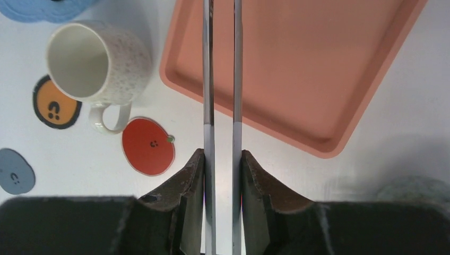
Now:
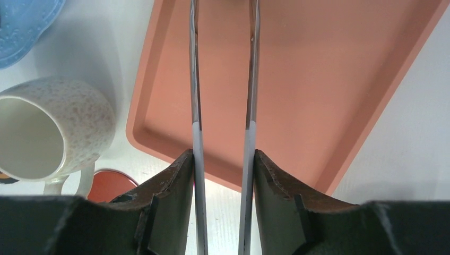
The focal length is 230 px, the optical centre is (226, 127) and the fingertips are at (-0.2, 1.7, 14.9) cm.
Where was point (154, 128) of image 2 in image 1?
[183, 72]
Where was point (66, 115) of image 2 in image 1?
[113, 41]
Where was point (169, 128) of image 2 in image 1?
[196, 72]
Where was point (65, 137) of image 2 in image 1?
[110, 58]
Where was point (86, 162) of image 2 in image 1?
[124, 90]
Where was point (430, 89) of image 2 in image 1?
out of view
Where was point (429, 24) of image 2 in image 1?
out of view
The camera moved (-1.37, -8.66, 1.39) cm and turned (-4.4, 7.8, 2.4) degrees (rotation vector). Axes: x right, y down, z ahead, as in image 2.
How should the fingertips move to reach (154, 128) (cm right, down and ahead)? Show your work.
Same point in image 1: (183, 72)
Lens distortion: small
With the camera's turn undone = (183, 72) rotated by (4.4, -7.8, -2.4) degrees = (145, 53)
Parallax in y = 53 - 128 = -75 px
Pixels from centre = 53 - 127 = -74 px
Depth = (focal length · move down - pixels from centre · move ahead) / parallax = (230 · (-8.66) - (-74) · 1.39) / (-75) = (-1991.8 - (-102.86)) / (-75) = -1888.94 / (-75) = 25.2 cm
Right of the camera = (x - centre x) · depth / focal length = (154 - 226) · 25.2 / 230 = -7.9 cm
Down from the camera = (y - centre y) · depth / focal length = (128 - 127) · 25.2 / 230 = 0.1 cm
From the fingertips = (right, down, depth) - fingertips = (-7.9, 0.1, 25.2) - (-0.2, 1.7, 14.9) = (-7.7, -1.6, 10.3) cm
Would closing now pinch that exact spot? no
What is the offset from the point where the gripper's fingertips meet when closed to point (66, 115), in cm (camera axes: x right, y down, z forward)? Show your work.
Same point in image 1: (113, 41)
Lens distortion: small
With the camera's turn undone = (113, 41) rotated by (4.4, -7.8, -2.4) degrees = (62, 18)
Parallax in y = 18 - 115 = -97 px
Pixels from centre = 18 - 127 = -109 px
Depth = (focal length · move down - pixels from centre · move ahead) / parallax = (230 · (-8.66) - (-109) · 1.39) / (-97) = (-1991.8 - (-151.51)) / (-97) = -1840.29 / (-97) = 19.0 cm
Right of the camera ≈ -13.5 cm
Down from the camera ≈ -1.1 cm
From the fingertips = (right, down, depth) - fingertips = (-13.5, -1.1, 19.0) - (-0.2, 1.7, 14.9) = (-13.3, -2.8, 4.1) cm
Would closing now pinch that exact spot? no
